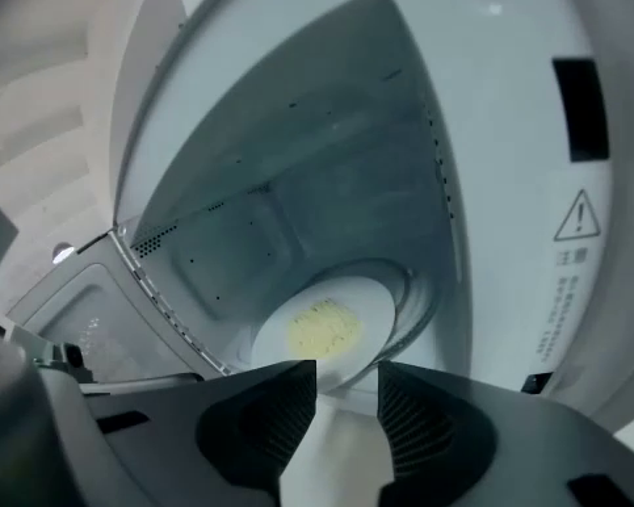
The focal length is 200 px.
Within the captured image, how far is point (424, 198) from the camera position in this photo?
26.1cm

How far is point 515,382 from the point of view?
1.96 inches

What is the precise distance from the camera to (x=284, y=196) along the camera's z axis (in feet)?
1.249

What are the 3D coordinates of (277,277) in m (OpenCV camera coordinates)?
(-0.074, 0.045, 0.374)

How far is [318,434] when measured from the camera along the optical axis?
6.13 inches

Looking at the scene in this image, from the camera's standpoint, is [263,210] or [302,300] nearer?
[302,300]

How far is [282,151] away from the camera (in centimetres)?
25.0

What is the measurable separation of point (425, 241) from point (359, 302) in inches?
6.21

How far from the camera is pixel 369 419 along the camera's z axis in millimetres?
148

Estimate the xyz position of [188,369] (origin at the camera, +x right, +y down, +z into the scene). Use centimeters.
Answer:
(-17.5, 14.9, 22.2)

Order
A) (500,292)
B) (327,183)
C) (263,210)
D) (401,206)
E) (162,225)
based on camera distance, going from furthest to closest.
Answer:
1. (263,210)
2. (327,183)
3. (401,206)
4. (162,225)
5. (500,292)

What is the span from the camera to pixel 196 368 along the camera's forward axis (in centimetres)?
23.0

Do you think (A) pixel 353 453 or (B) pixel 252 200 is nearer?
(A) pixel 353 453

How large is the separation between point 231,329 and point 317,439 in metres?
0.190

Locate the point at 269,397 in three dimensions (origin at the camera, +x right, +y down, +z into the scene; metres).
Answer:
(-0.019, 0.052, 0.063)

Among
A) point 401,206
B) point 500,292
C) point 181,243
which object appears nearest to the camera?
point 500,292

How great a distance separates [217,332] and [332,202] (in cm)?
27.2

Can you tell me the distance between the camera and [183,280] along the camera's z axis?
9.31 inches

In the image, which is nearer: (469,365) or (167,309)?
(469,365)

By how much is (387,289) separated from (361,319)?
48mm

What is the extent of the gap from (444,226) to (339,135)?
7.68 inches

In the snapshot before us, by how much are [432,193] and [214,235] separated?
0.324 meters

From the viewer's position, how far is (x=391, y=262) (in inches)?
10.78
